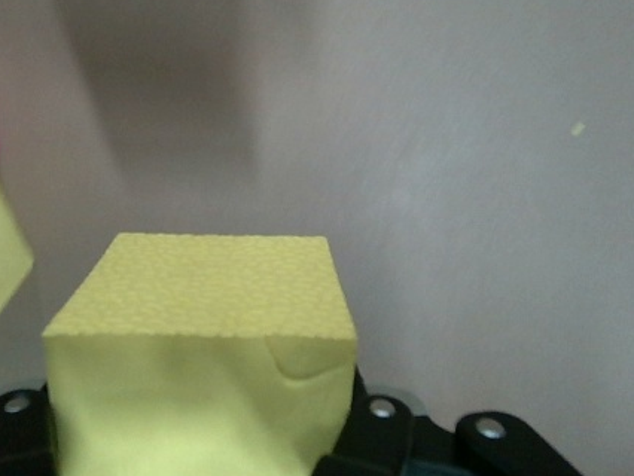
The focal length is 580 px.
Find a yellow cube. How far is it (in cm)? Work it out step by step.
Position in the image: (203, 351)
Endpoints: (48, 368), (353, 368)
Apparent size = 353 - 48 = 305 px
Real size ≈ 5.8 cm
Distance from the camera = focal length × real size / apparent size = 580 × 5.8 / 305 = 11.0 cm
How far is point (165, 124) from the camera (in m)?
0.255
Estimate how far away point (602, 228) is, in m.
0.260
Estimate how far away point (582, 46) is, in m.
0.230
